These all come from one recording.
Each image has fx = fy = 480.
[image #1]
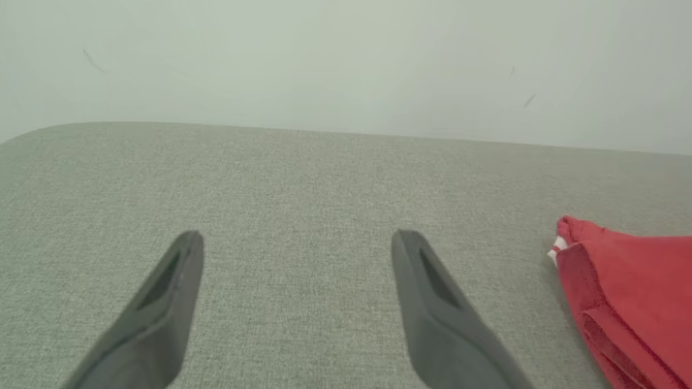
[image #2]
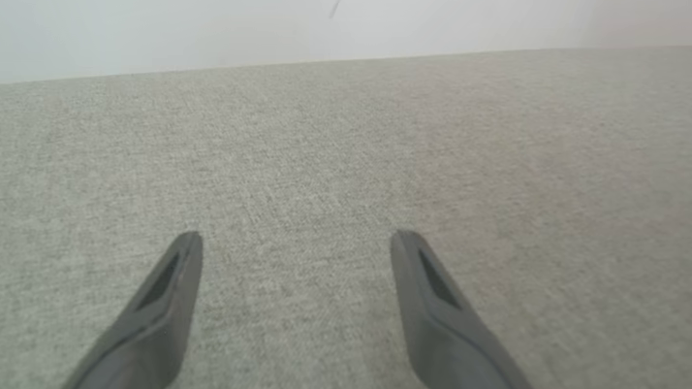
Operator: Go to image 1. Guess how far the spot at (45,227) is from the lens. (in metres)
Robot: 0.297
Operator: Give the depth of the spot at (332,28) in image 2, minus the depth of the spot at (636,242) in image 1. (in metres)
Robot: 0.215
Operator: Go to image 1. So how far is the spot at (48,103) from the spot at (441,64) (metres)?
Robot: 0.548
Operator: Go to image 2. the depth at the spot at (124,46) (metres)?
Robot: 0.413
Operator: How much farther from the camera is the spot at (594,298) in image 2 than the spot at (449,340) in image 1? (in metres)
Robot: 0.046
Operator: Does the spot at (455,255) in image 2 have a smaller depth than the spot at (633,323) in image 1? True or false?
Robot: True.
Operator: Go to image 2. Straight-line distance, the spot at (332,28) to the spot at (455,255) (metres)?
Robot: 0.406
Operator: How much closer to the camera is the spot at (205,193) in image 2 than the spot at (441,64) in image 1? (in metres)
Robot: 0.495
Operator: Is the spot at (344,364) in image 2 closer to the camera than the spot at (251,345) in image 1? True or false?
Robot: True.
